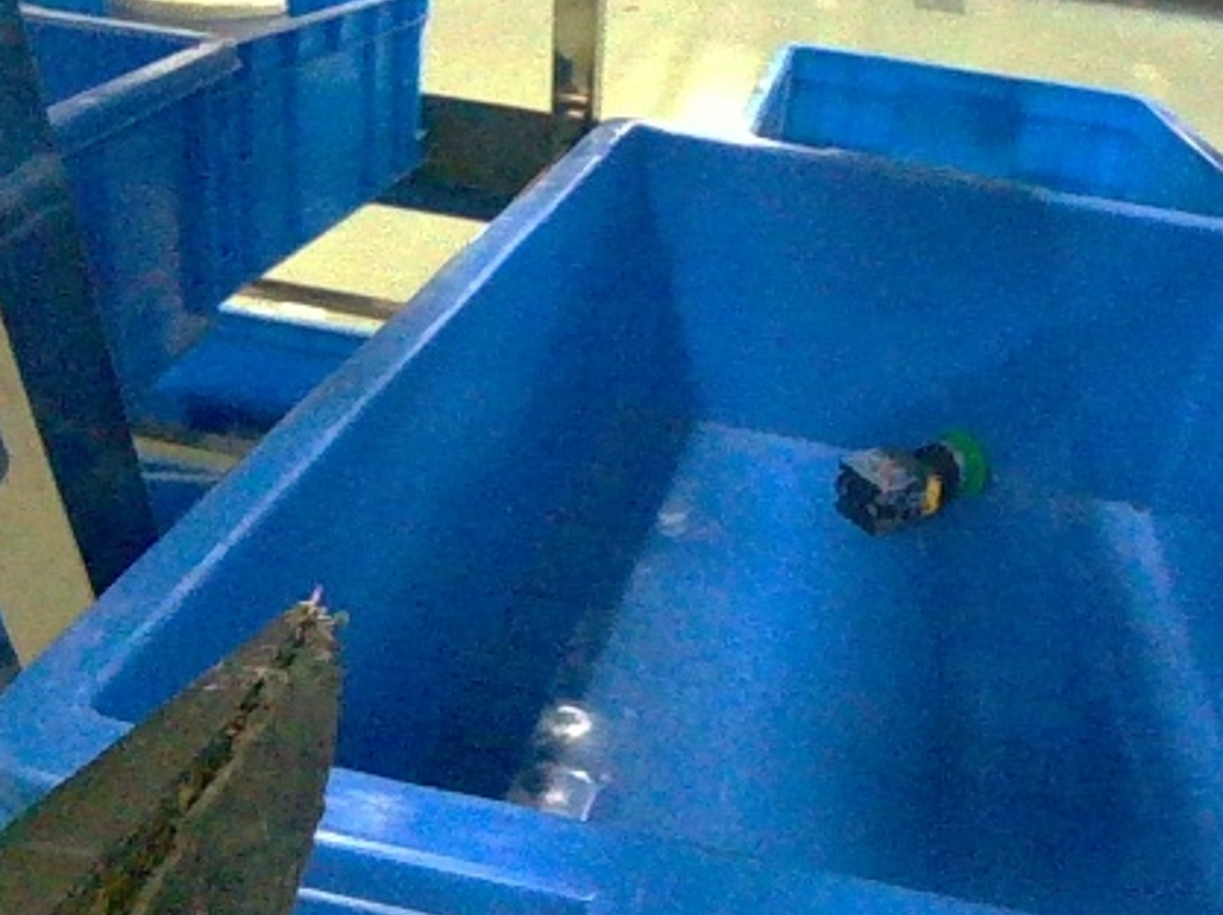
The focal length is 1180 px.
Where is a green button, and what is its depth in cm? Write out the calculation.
Location: (910, 482)
Edges: (835, 498), (986, 471)
Apparent size = √((986 − 835)² + (498 − 471)²) = 153 px
Real size ≈ 8.6 cm
Depth = focal length × real size / apparent size = 1180 × 8.6 / 153 = 66.3 cm
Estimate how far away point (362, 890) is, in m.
0.199
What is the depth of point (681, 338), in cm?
66.6
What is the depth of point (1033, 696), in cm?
51.6
